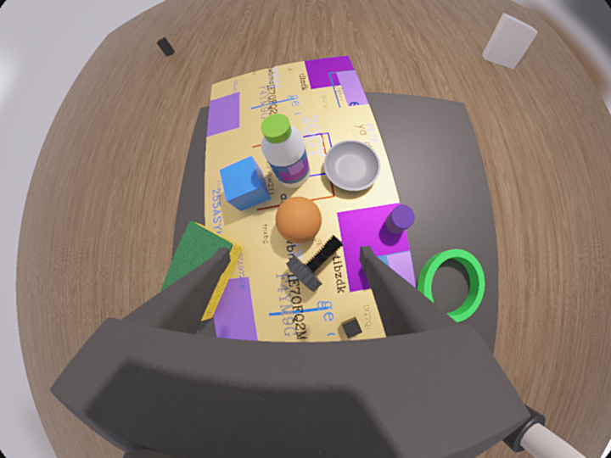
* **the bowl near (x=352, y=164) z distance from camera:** 31.5 centimeters
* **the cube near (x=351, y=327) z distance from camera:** 25.9 centimeters
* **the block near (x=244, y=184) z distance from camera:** 28.0 centimeters
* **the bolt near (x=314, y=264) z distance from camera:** 27.0 centimeters
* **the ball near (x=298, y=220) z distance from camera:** 25.5 centimeters
